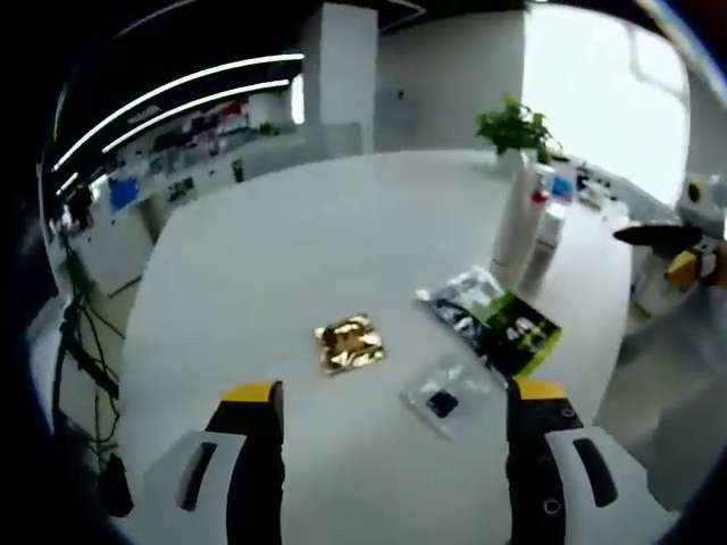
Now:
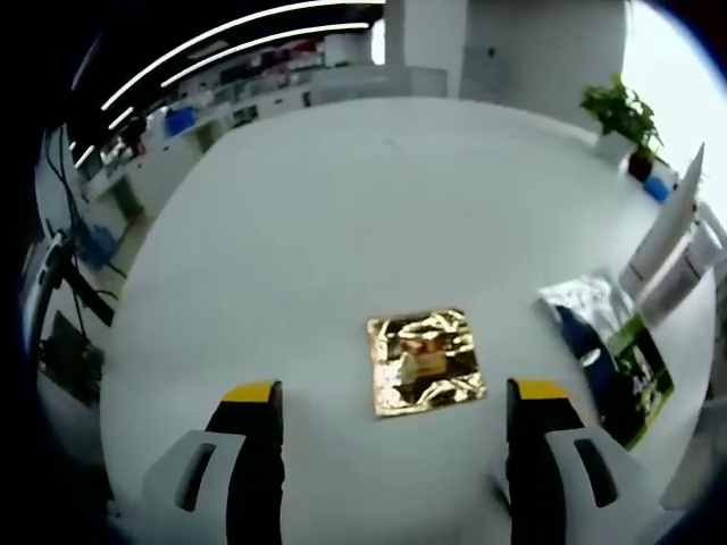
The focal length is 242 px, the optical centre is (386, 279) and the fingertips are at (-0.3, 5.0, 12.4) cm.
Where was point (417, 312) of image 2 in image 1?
[341, 320]
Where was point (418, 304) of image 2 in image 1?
[341, 316]
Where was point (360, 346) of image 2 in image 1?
[309, 345]
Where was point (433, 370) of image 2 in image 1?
[355, 348]
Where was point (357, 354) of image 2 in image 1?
[310, 348]
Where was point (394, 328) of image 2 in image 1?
[330, 330]
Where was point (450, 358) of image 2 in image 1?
[364, 341]
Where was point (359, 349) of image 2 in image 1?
[308, 347]
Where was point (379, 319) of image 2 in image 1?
[320, 328]
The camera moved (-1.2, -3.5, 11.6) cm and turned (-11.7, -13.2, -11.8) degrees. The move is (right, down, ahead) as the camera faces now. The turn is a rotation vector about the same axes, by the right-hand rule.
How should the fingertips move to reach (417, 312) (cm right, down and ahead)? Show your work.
In image 1: (341, 320)
Lens distortion: small
Without the rotation = (341, 320) rotated by (11.7, 13.2, 11.8) degrees = (395, 266)
Disparity in y = 266 - 312 = -46 px
Pixels from centre = 266 - 279 = -13 px
Depth = (focal length × move down - pixels from centre × move ahead) / disparity = (242 × (-3.5) - (-13) × 11.6) / (-46) = (-847 - (-150.8)) / (-46) = -696.2 / (-46) = 15.1 cm
Right of the camera = (x - centre x) × depth / focal length = (417 - 386) × 15.1 / 242 = 1.9 cm
Down from the camera = (y - centre y) × depth / focal length = (312 - 279) × 15.1 / 242 = 2.1 cm
Offset = (right, down, depth) - fingertips = (1.9, 2.1, 15.1) - (-0.3, 5.0, 12.4) = (2.2, -2.9, 2.7) cm
Between the fingers? no
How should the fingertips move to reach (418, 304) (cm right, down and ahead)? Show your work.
In image 1: (341, 316)
Lens distortion: small
Without the rotation = (341, 316) rotated by (11.7, 13.2, 11.8) degrees = (396, 262)
Disparity in y = 262 - 304 = -42 px
Pixels from centre = 262 - 279 = -17 px
Depth = (focal length × move down - pixels from centre × move ahead) / disparity = (242 × (-3.5) - (-17) × 11.6) / (-42) = (-847 - (-197.2)) / (-42) = -649.8 / (-42) = 15.5 cm
Right of the camera = (x - centre x) × depth / focal length = (418 - 386) × 15.5 / 242 = 2.0 cm
Down from the camera = (y - centre y) × depth / focal length = (304 - 279) × 15.5 / 242 = 1.6 cm
Offset = (right, down, depth) - fingertips = (2.0, 1.6, 15.5) - (-0.3, 5.0, 12.4) = (2.3, -3.4, 3.1) cm
Between the fingers? no
